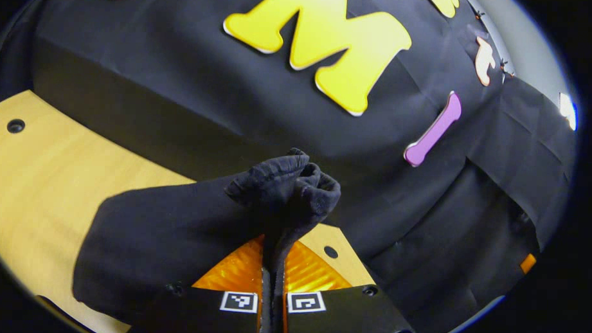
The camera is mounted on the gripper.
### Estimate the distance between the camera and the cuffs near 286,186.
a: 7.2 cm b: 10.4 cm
b

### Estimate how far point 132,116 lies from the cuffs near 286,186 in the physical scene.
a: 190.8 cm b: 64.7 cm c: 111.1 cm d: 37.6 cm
d

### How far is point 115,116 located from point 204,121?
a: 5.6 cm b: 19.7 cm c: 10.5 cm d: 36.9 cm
b

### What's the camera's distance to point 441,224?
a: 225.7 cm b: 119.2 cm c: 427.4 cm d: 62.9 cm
d

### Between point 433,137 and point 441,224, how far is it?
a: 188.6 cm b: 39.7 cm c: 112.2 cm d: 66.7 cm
b

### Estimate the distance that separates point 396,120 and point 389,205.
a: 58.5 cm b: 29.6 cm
b

